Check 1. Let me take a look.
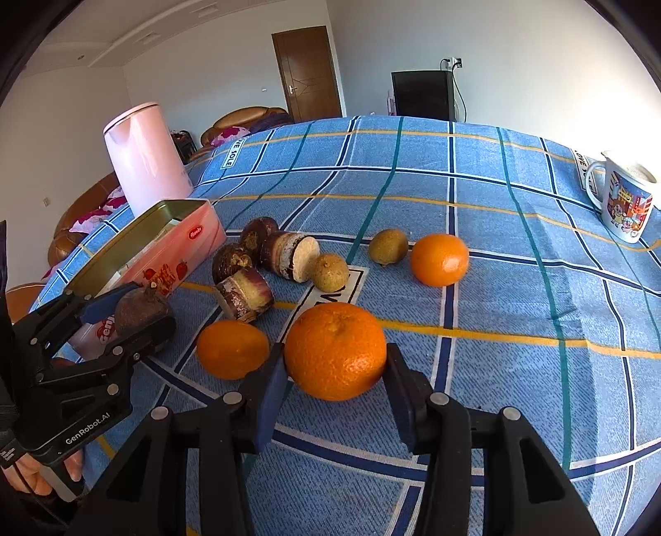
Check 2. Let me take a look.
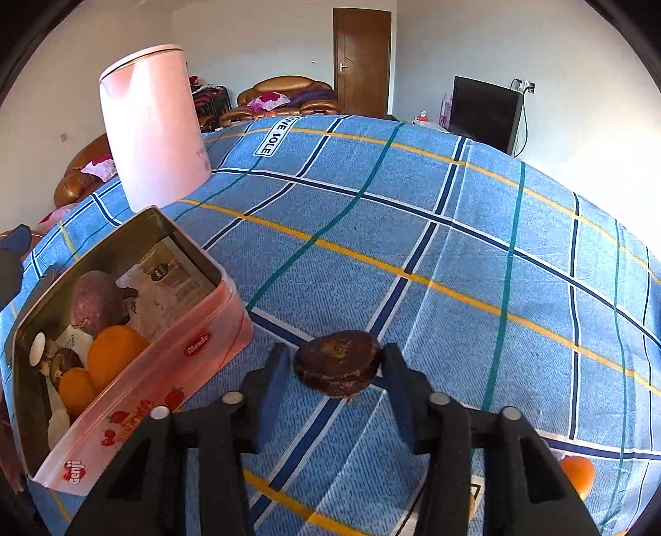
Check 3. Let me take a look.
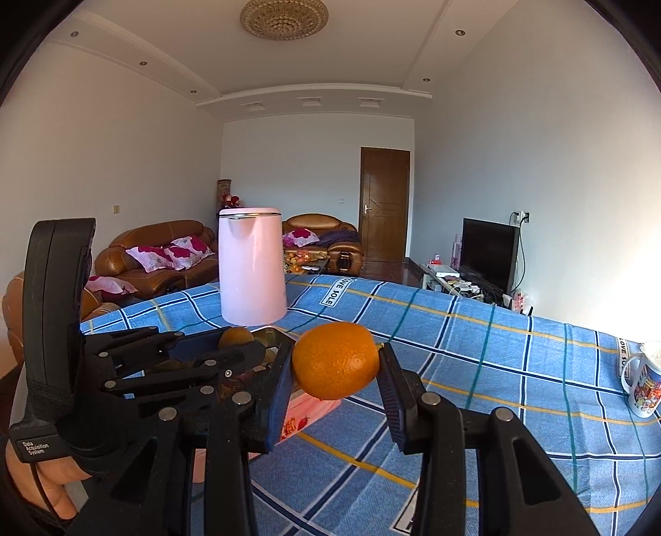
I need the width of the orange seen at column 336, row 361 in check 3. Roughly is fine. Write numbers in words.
four centimetres
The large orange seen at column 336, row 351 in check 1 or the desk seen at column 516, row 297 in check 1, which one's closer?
the large orange
